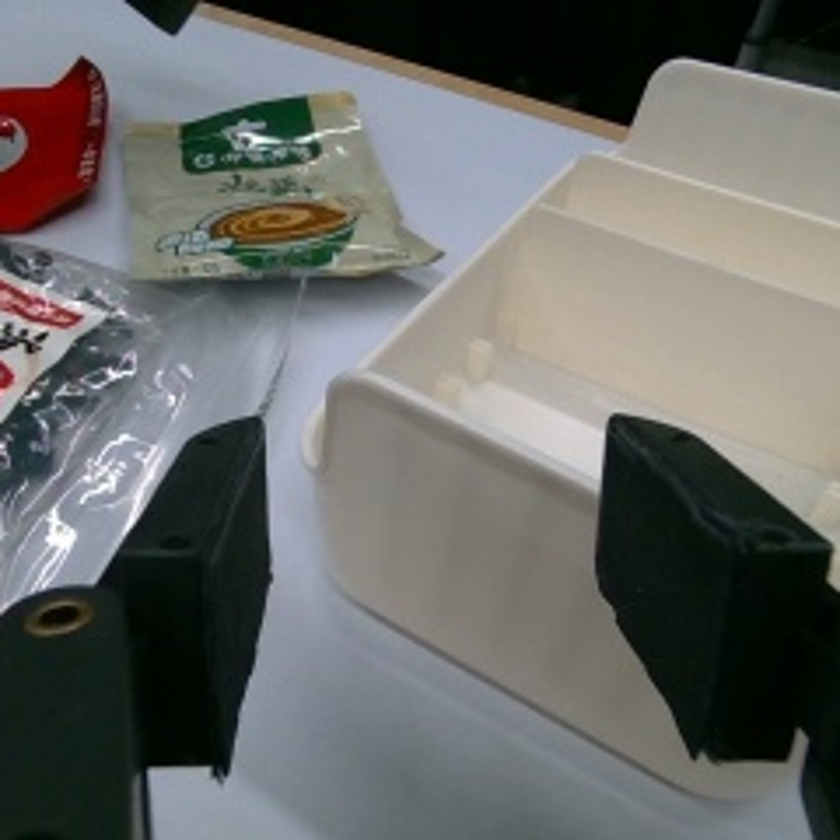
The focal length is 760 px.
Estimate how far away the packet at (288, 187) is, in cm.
38.1
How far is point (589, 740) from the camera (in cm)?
19.2
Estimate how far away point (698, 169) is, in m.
0.30
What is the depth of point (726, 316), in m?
0.24
